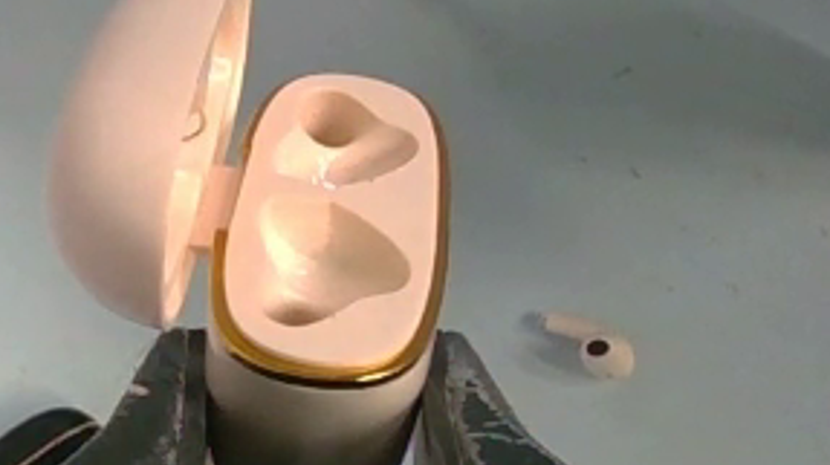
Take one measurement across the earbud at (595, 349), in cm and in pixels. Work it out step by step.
Real size ≈ 3.0 cm
Opposite edges: (546, 328), (636, 368)
Size in the image = √((636 − 546)² + (368 − 328)²) = 98 px
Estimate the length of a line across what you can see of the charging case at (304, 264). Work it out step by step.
Real size ≈ 5.0 cm
Opposite edges: (117, 3), (413, 417)
Size in the image = √((413 − 117)² + (417 − 3)²) = 509 px
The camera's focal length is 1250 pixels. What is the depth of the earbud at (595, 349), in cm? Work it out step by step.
Distance from the camera = focal length × real size ÷ size in the image = 1250 × 3.0 ÷ 98 = 38.3 cm
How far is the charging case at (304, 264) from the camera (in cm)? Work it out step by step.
Distance from the camera = focal length × real size ÷ size in the image = 1250 × 5.0 ÷ 509 = 12.3 cm
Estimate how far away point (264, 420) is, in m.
0.115
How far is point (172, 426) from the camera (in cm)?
10.8
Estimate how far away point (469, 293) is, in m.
0.402
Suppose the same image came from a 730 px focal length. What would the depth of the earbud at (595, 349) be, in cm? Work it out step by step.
Distance from the camera = focal length × real size ÷ size in the image = 730 × 3.0 ÷ 98 = 22.3 cm
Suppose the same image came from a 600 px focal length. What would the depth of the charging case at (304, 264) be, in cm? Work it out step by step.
Distance from the camera = focal length × real size ÷ size in the image = 600 × 5.0 ÷ 509 = 5.9 cm
